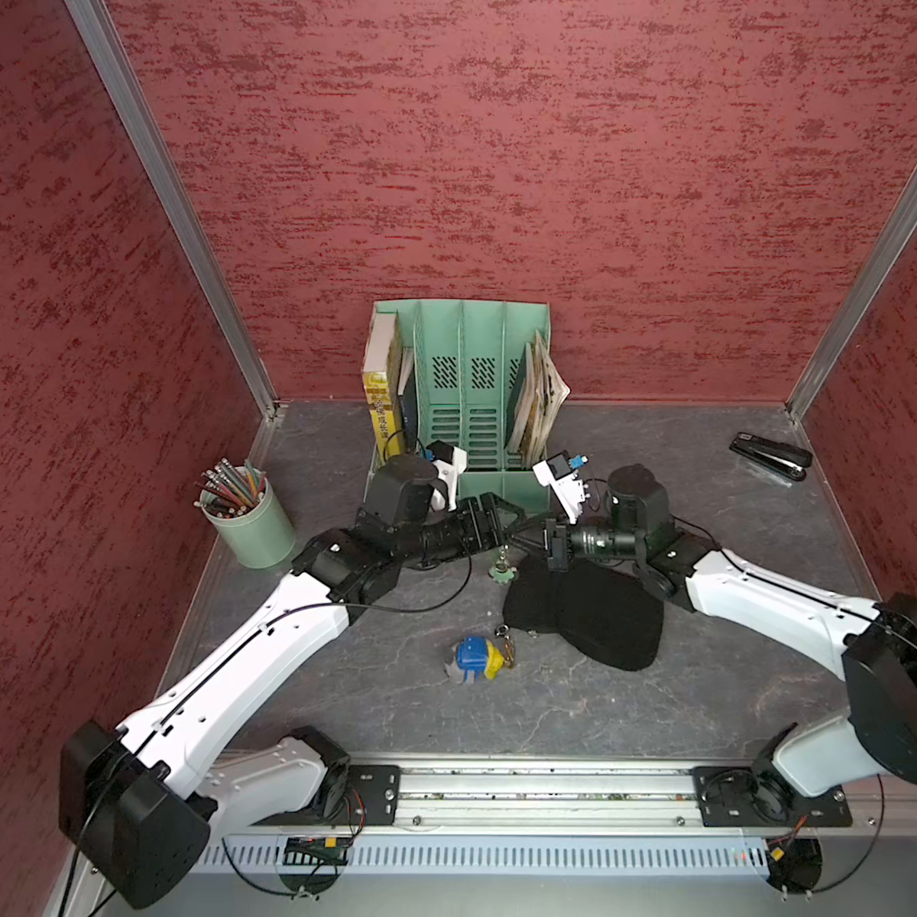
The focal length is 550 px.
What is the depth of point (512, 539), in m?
0.764
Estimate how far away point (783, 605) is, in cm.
52.5
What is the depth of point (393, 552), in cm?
56.6
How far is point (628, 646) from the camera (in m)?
0.864
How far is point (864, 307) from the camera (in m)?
1.043
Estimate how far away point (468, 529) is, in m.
0.650
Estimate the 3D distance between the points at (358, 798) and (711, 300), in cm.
101.4
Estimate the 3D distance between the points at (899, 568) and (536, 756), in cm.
69.7
